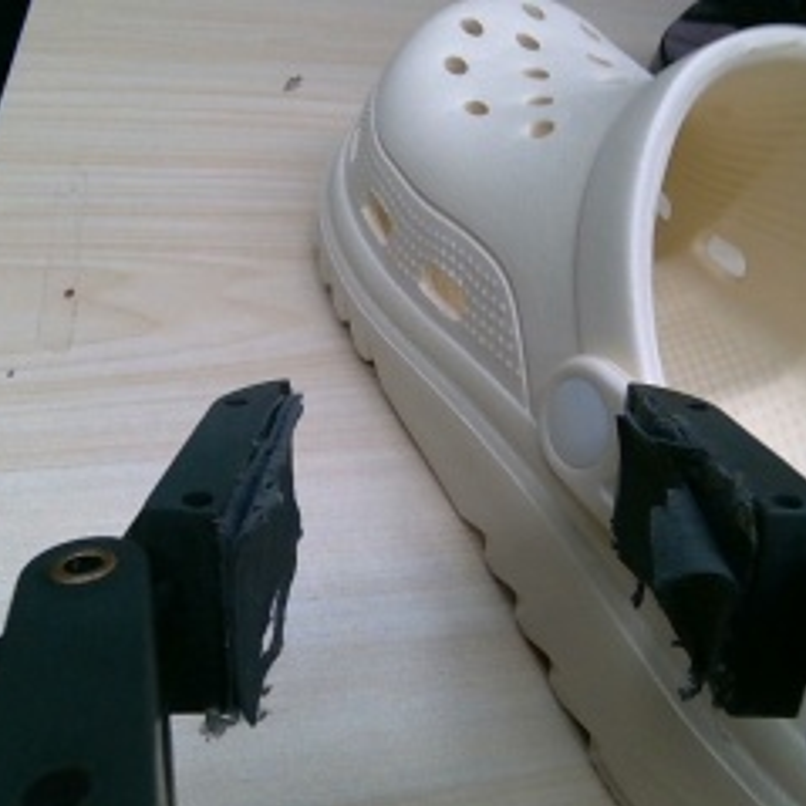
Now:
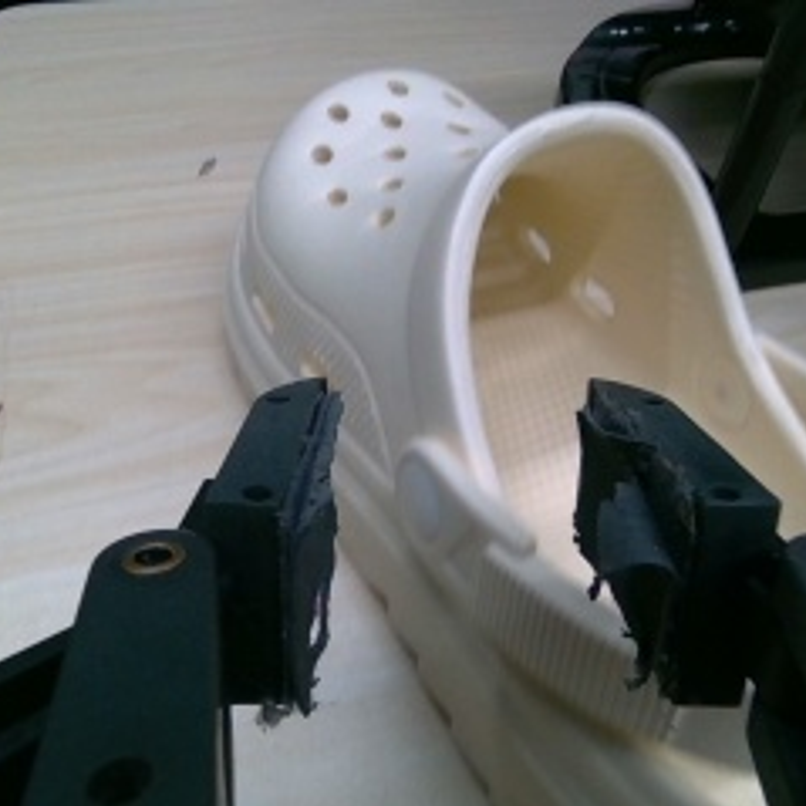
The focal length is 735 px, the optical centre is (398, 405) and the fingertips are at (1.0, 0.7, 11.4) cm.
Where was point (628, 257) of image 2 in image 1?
[778, 212]
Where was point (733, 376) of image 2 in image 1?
out of view
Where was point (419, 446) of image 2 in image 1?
[585, 363]
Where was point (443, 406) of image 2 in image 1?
[616, 324]
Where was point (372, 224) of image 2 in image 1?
[524, 135]
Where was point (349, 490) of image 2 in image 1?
[464, 417]
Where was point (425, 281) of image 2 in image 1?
[603, 185]
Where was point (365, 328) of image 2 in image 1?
[515, 241]
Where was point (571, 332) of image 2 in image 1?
[690, 289]
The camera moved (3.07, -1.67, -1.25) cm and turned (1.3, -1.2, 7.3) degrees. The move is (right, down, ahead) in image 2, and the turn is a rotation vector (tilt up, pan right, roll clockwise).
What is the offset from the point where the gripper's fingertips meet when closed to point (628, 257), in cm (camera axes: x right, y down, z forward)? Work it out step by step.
Match in image 1: (778, 212)
Lens distortion: small
Without the rotation = (778, 212) rotated by (-1.3, 1.2, -7.3) degrees = (768, 180)
Disparity in x = 768 - 628 = 140 px
Pixels from centre = 768 - 398 = 370 px
Depth = (focal length * move right - pixels from centre * move ahead) / disparity = (735 * 3.07 - 370 * (-1.25)) / 140 = (2256.45 - (-462.5)) / 140 = 2718.95 / 140 = 19.4 cm
Right of the camera = (x - centre x) * depth / focal length = (628 - 398) * 19.4 / 735 = 6.1 cm
Down from the camera = (y - centre y) * depth / focal length = (257 - 405) * 19.4 / 735 = -3.9 cm
From the fingertips = (right, down, depth) - fingertips = (6.1, -3.9, 19.4) - (1.0, 0.7, 11.4) = (5.1, -4.6, 8.0) cm
Would closing now pinch that exact spot? no
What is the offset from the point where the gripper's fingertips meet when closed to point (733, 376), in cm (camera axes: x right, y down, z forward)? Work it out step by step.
Match in image 1: out of view, so can't triangulate
Estimated depth ~ 17.5 cm
Right of the camera = (x - centre x) * depth / focal length = (733 - 398) * 17.5 / 735 = 8.0 cm
Down from the camera = (y - centre y) * depth / focal length = (376 - 405) * 17.5 / 735 = -0.7 cm
From the fingertips = (right, down, depth) - fingertips = (8.0, -0.7, 17.5) - (1.0, 0.7, 11.4) = (7.0, -1.4, 6.1) cm
Would closing now pinch that exact spot? no
